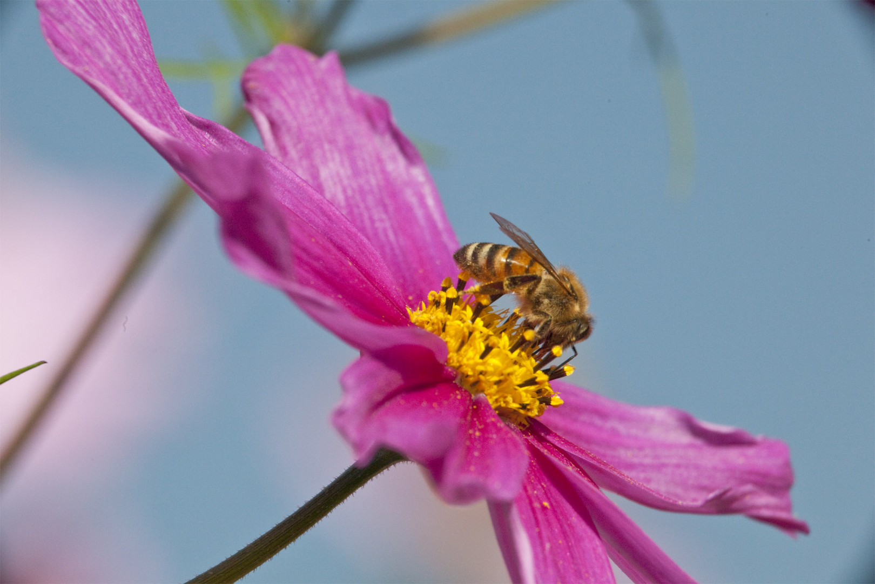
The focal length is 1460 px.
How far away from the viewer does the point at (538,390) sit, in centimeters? 11.9 centimeters or so.
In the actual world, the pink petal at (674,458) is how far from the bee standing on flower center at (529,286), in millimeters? They're about 22 millimeters apart.
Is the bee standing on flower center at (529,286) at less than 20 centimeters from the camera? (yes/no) Yes
